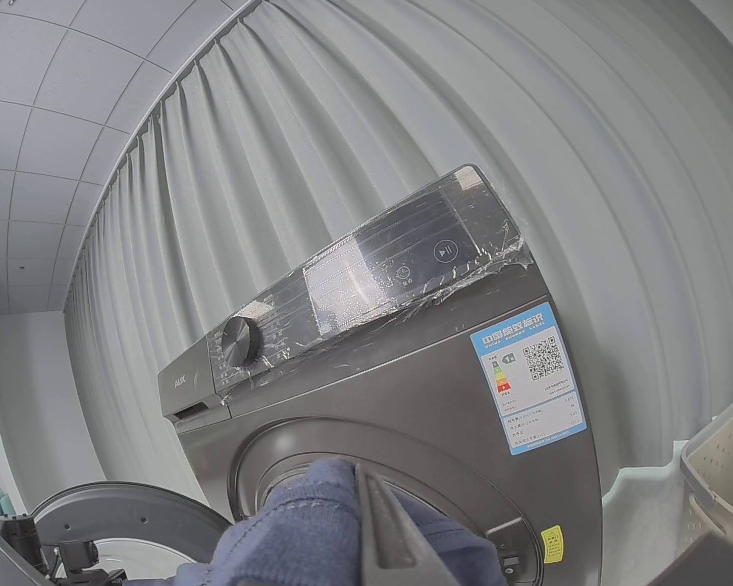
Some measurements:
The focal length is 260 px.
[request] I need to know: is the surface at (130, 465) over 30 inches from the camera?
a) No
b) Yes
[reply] b) Yes
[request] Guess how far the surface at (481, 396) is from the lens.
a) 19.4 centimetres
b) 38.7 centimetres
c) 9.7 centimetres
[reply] a) 19.4 centimetres
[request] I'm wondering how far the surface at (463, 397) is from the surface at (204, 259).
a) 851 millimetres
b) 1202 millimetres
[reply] b) 1202 millimetres
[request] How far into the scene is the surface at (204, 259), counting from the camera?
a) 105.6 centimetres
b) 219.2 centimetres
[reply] a) 105.6 centimetres
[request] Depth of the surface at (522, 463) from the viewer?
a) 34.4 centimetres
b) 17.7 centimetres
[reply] b) 17.7 centimetres
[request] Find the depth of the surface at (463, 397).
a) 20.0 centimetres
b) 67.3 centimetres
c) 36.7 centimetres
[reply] a) 20.0 centimetres
